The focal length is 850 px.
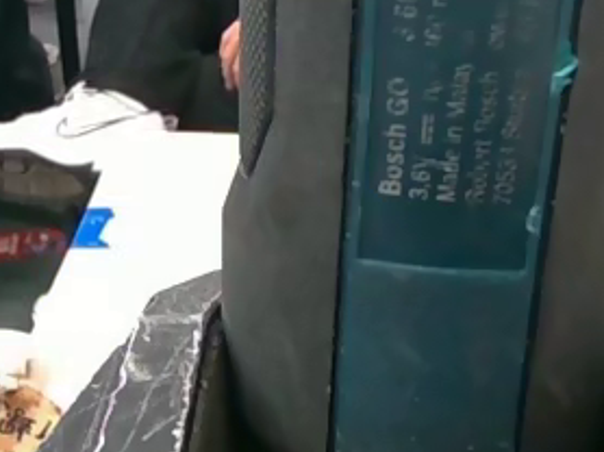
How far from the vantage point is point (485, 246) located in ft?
0.20

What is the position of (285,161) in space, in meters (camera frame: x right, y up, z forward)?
(-0.001, 0.005, 0.064)

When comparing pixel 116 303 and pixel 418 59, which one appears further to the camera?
pixel 116 303

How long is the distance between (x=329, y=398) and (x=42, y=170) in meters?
1.03

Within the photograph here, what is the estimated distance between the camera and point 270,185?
6.5 centimetres

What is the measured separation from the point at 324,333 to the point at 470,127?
2.0cm

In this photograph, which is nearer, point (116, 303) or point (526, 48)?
point (526, 48)

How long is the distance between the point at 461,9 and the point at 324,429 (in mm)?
35

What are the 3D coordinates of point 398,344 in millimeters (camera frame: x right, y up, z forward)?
(7, -9, 65)

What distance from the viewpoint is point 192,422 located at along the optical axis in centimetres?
6.5

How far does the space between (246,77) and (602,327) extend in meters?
0.04

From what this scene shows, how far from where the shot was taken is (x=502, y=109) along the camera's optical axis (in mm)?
59

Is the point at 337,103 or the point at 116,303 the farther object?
the point at 116,303

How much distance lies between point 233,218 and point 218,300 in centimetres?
1.3

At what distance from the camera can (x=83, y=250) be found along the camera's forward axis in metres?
0.48

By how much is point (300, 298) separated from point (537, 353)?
0.02 m

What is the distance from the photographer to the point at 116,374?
0.229 ft

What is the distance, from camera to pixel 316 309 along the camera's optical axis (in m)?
0.07

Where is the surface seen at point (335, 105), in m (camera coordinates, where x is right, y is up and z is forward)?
(0.002, 0.009, 0.061)

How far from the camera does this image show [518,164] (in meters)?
0.06

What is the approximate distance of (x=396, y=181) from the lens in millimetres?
61
